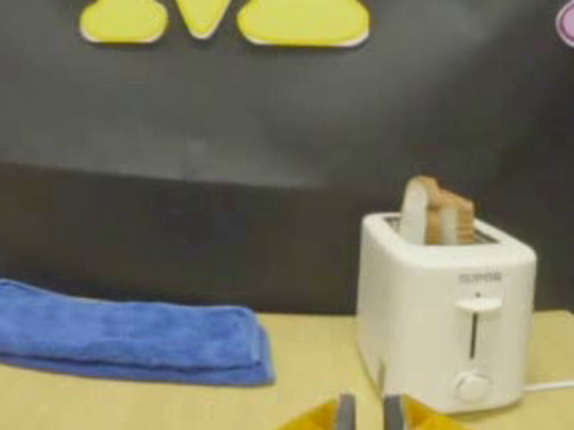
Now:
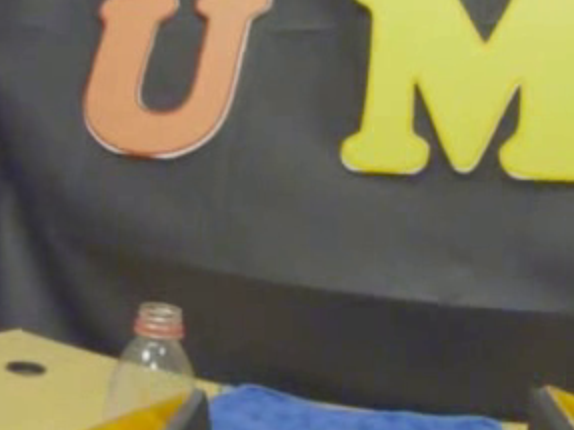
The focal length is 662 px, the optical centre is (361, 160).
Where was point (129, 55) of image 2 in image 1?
out of view
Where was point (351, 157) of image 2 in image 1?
[89, 27]
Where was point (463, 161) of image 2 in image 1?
[200, 26]
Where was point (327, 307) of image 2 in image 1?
[68, 191]
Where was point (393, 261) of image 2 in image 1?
[130, 139]
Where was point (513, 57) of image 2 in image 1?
out of view
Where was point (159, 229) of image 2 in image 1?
out of view
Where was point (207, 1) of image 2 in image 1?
out of view
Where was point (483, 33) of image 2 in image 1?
out of view
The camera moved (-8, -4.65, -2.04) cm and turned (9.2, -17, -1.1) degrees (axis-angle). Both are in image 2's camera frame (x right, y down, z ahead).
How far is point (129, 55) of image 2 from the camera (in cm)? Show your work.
In image 1: out of view, so can't triangulate
Depth by eye ≈ 96.8 cm
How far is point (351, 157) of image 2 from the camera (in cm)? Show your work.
In image 1: (89, 27)
Lens distortion: too large to triangulate
Depth by eye ≈ 84.0 cm
